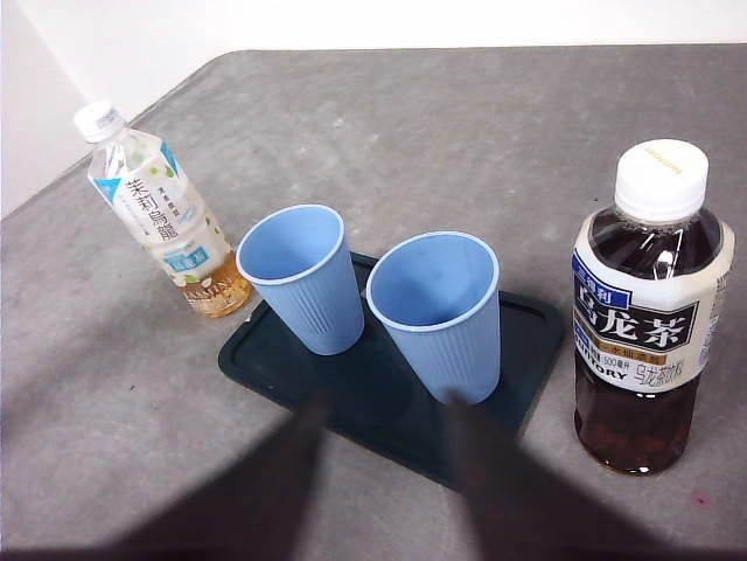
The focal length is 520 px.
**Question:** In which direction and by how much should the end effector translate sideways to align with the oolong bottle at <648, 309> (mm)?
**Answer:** 108 mm to the right

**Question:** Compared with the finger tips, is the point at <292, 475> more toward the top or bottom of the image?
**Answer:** bottom

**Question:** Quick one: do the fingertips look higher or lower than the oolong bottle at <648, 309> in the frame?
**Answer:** lower

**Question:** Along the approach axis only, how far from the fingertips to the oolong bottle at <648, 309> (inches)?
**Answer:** 3.7 in

